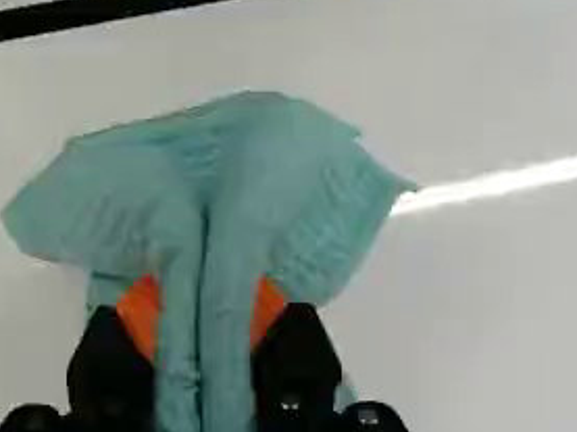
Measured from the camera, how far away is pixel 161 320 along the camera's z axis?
132 millimetres

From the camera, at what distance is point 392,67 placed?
38.8 cm

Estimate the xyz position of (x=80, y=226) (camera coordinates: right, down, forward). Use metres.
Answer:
(-0.072, 0.004, 0.163)

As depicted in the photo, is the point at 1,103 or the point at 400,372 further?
the point at 1,103

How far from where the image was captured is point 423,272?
12.74 inches

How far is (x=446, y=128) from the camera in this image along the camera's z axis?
0.37 meters

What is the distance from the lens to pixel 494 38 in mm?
413

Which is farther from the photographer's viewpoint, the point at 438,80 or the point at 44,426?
the point at 438,80

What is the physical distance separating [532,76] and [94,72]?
0.33 m

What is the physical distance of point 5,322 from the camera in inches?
10.62

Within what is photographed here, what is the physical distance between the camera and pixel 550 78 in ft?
1.33

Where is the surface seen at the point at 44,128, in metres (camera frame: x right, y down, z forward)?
(-0.171, -0.062, 0.326)

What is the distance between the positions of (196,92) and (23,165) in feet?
0.43

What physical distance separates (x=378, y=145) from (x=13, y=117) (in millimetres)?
258

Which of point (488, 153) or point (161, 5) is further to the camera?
point (161, 5)

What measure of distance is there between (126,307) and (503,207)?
285 millimetres

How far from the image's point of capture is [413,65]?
39.2cm

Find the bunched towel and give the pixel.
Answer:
(238,188)
